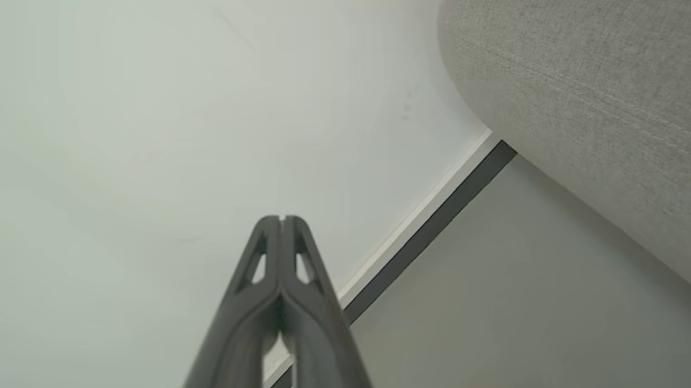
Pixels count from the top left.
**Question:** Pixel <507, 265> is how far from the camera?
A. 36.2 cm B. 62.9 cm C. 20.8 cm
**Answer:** B

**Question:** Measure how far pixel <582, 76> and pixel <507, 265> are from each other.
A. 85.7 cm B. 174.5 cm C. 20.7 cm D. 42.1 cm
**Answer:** D

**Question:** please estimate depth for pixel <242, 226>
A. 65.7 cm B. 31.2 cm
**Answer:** A

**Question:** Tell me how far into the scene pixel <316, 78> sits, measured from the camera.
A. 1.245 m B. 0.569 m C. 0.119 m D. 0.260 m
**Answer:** B

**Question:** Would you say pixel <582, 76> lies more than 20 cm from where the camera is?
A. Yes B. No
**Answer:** A

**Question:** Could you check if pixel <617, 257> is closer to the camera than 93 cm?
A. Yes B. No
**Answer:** A

